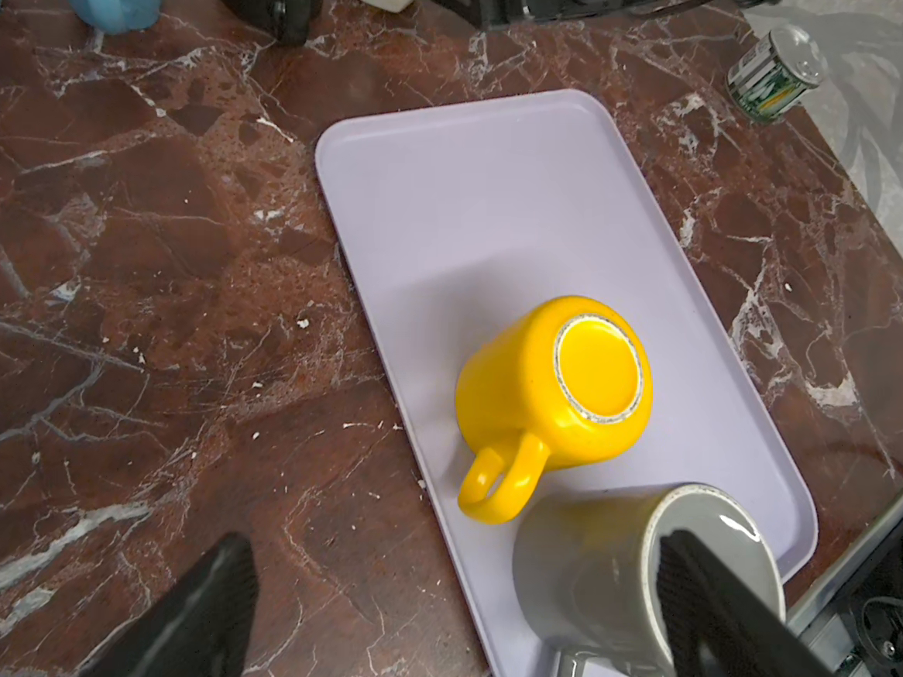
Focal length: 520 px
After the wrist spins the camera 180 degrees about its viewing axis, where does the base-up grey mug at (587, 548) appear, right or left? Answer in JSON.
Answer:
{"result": "left"}
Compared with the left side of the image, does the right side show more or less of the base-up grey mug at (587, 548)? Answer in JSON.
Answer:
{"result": "more"}
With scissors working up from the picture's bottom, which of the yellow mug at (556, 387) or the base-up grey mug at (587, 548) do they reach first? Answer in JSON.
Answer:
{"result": "the base-up grey mug"}
